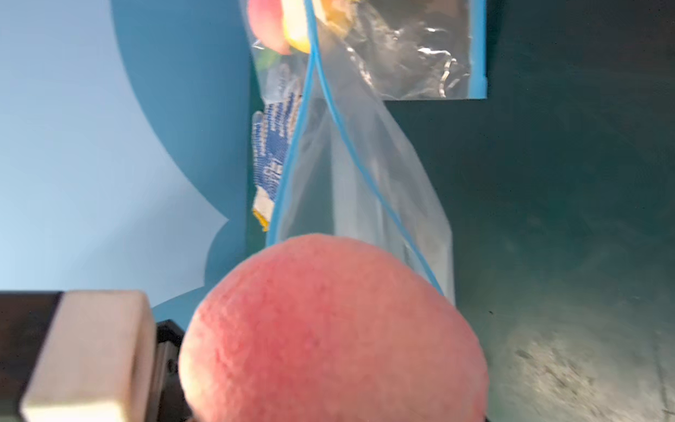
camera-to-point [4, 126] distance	19.8 inches
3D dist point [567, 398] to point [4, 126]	27.9 inches
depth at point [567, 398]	8.9 inches
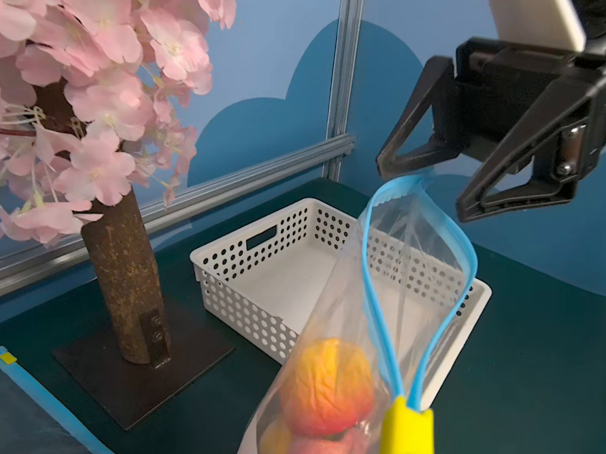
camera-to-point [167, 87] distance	10.7 inches
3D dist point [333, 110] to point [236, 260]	17.5 inches
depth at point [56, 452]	13.1 inches
